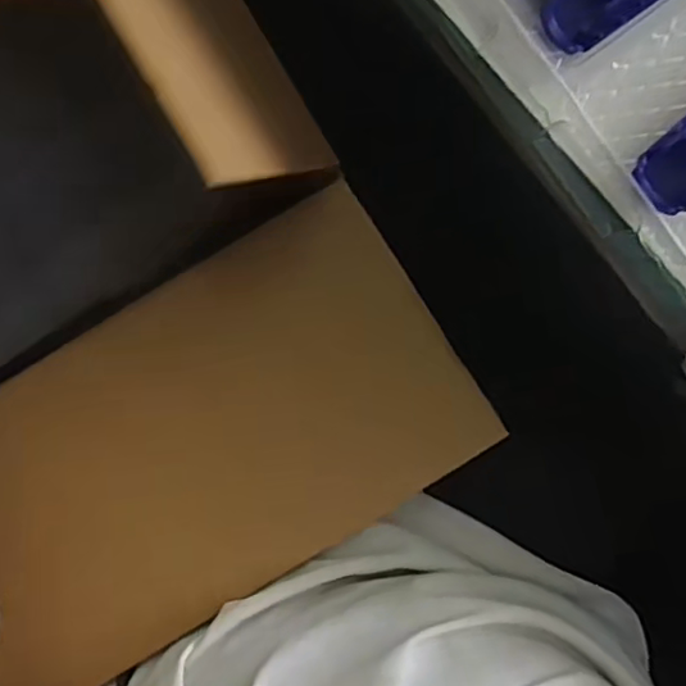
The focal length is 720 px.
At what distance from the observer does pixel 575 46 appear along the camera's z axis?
319 millimetres

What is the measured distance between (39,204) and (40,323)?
4.27 inches

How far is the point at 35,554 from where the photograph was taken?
46.5cm

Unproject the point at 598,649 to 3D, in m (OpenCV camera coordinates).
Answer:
(0.131, 0.160, 0.399)

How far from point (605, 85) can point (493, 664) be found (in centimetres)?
27.1

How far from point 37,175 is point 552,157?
478 millimetres

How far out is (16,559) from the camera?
0.459 metres

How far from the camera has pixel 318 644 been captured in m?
0.346

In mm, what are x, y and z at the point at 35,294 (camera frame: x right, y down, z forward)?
(-284, -45, 637)

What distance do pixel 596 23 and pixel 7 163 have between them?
0.502m

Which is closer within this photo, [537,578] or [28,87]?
[537,578]

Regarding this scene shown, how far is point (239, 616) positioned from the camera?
0.381 metres

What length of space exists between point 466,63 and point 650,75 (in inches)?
3.26

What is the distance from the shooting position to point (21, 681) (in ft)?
1.435

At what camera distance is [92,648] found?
0.462 meters

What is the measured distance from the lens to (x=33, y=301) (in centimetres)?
63.7

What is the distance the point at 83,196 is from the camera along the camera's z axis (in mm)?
646

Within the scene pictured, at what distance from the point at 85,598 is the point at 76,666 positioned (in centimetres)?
4.1

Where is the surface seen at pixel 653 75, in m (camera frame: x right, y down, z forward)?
(0.137, -0.121, 0.335)
